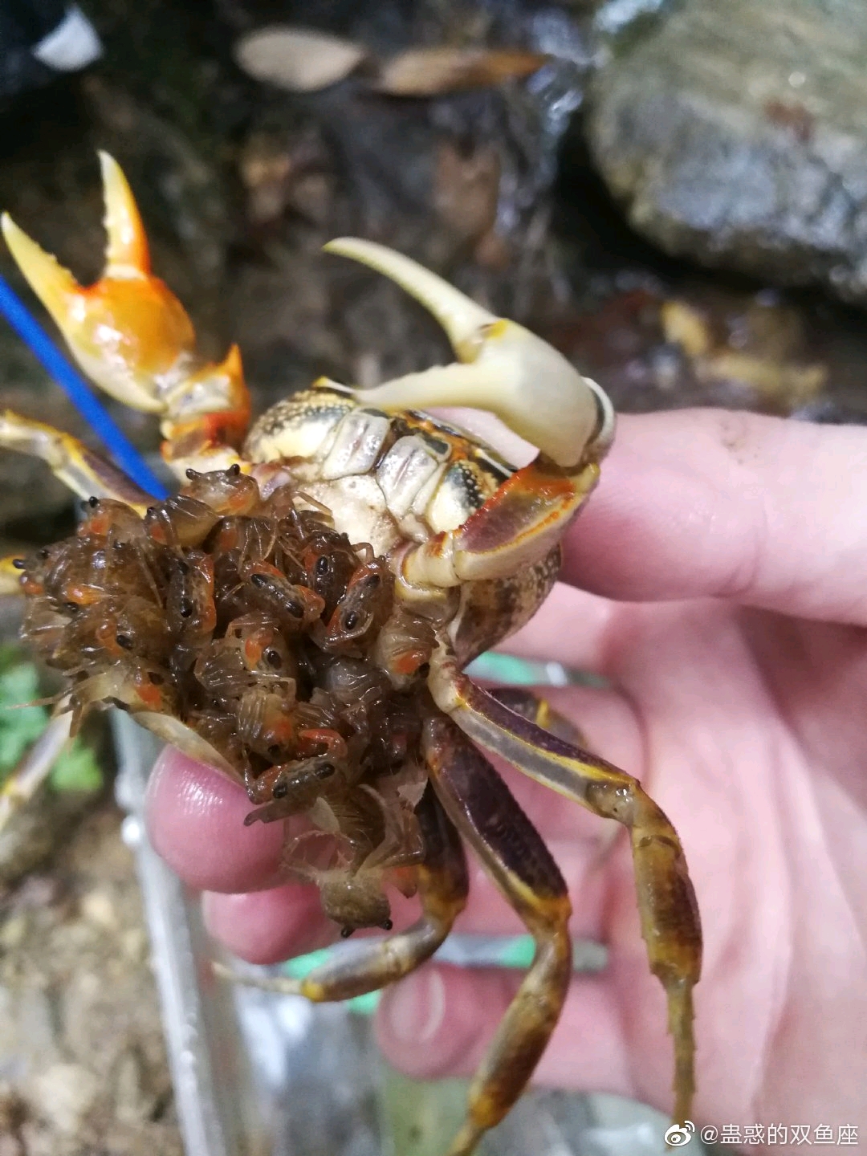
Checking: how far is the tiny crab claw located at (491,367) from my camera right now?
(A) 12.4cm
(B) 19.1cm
(A) 12.4cm
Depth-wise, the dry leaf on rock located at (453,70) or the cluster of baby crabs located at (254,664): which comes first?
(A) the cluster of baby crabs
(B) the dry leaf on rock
(A) the cluster of baby crabs
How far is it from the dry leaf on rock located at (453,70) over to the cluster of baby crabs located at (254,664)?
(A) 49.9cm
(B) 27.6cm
(B) 27.6cm
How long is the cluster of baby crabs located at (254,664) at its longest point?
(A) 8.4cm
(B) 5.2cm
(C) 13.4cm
(B) 5.2cm
